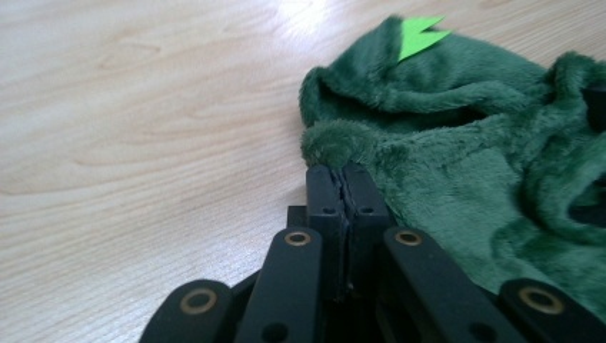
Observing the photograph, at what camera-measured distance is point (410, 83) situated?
0.472ft

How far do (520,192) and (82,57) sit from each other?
214 mm

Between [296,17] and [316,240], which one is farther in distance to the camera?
[296,17]

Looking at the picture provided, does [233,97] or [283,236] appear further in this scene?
[233,97]

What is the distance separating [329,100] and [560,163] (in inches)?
3.66

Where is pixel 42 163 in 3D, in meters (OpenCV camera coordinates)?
(-0.115, -0.004, 0.135)

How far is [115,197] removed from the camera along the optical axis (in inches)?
5.16

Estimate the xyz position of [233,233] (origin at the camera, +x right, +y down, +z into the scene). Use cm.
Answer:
(-2.9, 2.6, 12.9)

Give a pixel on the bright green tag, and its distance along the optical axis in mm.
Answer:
(419, 35), 155 mm

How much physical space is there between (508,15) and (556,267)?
18.8cm

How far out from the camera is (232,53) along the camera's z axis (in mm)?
173

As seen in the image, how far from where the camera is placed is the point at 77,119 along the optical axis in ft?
0.481

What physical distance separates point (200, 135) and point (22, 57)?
10.6 cm

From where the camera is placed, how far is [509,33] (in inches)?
7.88

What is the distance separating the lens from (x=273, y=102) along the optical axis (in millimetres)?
160

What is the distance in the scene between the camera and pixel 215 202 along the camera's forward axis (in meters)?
0.134

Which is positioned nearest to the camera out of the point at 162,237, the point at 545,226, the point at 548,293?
the point at 548,293

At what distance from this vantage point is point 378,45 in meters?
0.151
